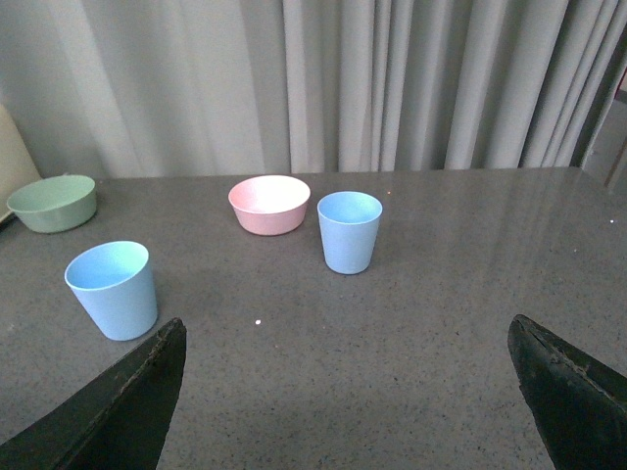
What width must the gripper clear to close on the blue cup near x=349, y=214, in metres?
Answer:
About 0.066 metres.
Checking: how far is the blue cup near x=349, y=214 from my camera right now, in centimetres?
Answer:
About 50.7 centimetres.
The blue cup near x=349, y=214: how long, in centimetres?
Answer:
About 10.4 centimetres.
